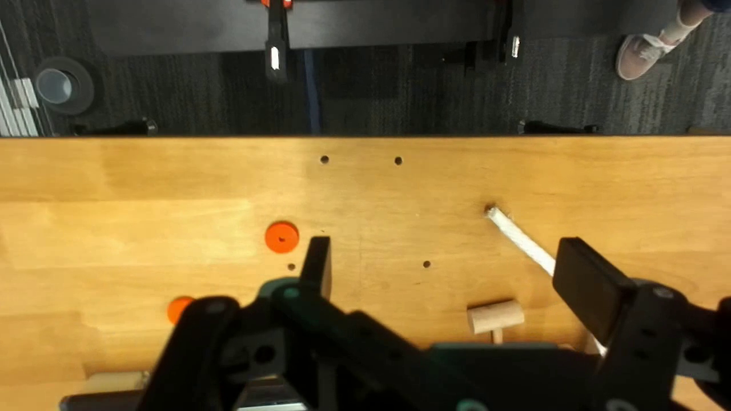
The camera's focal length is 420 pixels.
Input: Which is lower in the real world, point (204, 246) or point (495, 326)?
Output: point (204, 246)
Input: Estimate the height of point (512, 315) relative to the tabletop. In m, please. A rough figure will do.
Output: 0.02 metres
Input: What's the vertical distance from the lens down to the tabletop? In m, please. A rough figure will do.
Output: 0.46 metres
